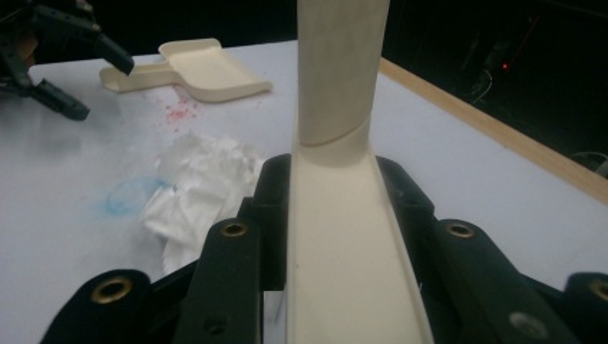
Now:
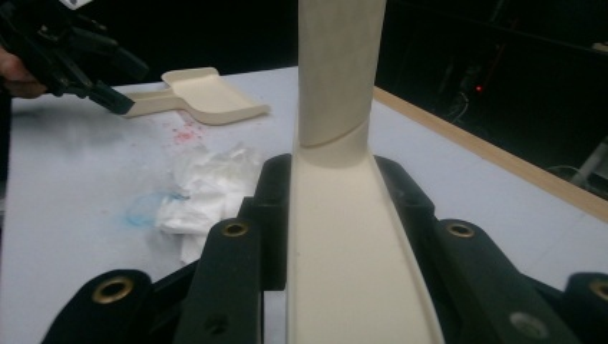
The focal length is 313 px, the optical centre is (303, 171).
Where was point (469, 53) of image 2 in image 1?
[497, 27]
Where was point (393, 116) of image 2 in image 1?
[408, 97]
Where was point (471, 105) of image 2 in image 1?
[495, 84]
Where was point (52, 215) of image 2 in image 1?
[27, 200]
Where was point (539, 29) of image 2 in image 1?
out of view
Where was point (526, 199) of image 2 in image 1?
[552, 196]
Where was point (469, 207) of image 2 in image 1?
[486, 202]
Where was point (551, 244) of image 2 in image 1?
[578, 249]
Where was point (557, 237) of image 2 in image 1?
[585, 241]
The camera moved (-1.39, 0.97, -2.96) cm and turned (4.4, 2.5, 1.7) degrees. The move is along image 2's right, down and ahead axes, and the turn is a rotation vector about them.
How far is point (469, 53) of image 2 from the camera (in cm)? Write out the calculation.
Match in image 1: (497, 27)
Lens distortion: small
Without the rotation = (497, 27) rotated by (-4.4, -2.5, -1.7) degrees = (469, 53)
Shift in x = 469 - 469 = 0 px, too small to triangulate
Depth by eye ≈ 166.0 cm
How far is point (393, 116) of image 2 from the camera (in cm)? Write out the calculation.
Match in image 1: (408, 97)
Lens distortion: small
Without the rotation = (408, 97) rotated by (-4.4, -2.5, -1.7) degrees = (390, 120)
Shift in y = 120 - 116 = 4 px, too small to triangulate
Depth by eye ≈ 49.4 cm
